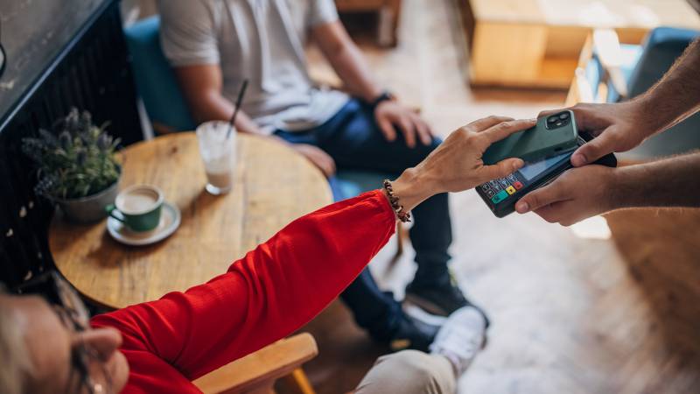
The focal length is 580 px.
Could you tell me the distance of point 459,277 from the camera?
190cm

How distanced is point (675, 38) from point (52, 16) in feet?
5.59

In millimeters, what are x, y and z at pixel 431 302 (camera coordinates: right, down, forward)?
(247, 318, 1753)

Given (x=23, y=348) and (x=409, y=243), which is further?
(x=409, y=243)

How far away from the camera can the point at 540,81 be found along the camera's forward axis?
9.16 ft

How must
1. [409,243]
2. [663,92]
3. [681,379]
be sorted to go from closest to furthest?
[663,92] < [681,379] < [409,243]

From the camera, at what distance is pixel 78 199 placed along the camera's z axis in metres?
1.19

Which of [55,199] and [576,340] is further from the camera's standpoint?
[576,340]

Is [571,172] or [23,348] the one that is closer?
[23,348]

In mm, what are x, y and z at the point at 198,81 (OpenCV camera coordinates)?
(-408, -309, 1561)

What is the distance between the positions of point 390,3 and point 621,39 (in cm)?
113

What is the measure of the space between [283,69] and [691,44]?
3.54ft

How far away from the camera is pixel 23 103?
1.22m

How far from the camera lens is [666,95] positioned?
3.57ft

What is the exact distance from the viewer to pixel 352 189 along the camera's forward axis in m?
1.60

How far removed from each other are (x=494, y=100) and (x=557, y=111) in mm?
1849

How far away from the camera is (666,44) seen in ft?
5.68

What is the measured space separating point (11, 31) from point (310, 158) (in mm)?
734

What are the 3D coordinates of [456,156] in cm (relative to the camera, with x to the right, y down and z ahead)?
(17, -7, 95)

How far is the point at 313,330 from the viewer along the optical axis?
5.71ft

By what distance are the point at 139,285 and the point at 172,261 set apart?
8 cm

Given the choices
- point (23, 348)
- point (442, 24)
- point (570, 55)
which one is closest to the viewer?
point (23, 348)

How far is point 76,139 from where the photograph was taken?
3.86 ft
